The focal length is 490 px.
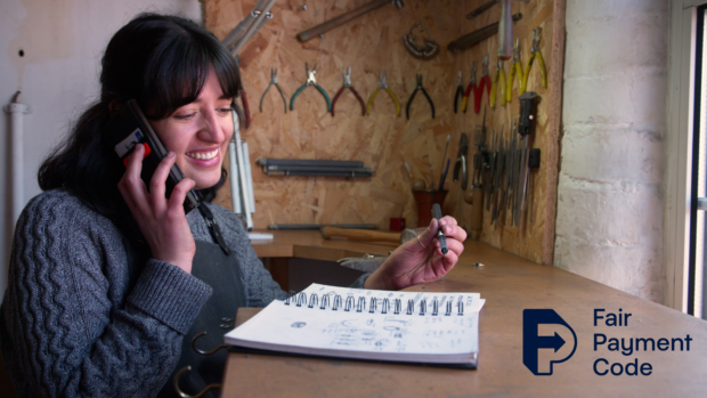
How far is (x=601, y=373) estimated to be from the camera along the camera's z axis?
0.59 m

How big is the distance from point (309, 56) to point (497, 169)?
1.12 metres

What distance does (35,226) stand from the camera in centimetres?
81

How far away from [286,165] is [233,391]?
6.26ft

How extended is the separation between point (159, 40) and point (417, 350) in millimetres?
722

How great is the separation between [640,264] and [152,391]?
4.18 ft

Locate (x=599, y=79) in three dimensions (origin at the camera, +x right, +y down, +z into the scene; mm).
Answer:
(696, -339, 1400)

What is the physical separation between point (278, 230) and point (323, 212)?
0.24 metres

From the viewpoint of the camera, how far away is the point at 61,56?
6.65 ft

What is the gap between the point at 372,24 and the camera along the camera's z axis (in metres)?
2.48

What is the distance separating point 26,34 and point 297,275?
1548 millimetres

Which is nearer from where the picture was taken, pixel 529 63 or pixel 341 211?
pixel 529 63

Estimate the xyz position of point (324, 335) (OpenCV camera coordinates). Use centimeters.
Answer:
(-4, 17, 63)

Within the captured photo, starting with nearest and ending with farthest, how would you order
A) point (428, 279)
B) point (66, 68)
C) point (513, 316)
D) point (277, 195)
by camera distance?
point (513, 316) → point (428, 279) → point (66, 68) → point (277, 195)

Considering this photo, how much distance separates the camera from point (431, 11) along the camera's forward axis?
8.23ft

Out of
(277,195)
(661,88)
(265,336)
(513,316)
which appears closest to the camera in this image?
(265,336)

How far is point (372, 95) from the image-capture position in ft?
8.11

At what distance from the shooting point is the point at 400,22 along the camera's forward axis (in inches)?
98.6

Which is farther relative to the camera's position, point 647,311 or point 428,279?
point 428,279

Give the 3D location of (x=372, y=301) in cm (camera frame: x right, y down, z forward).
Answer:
(3, 16, 76)

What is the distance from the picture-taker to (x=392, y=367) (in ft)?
1.88

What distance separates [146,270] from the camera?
82cm

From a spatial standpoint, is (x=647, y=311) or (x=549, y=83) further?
(x=549, y=83)
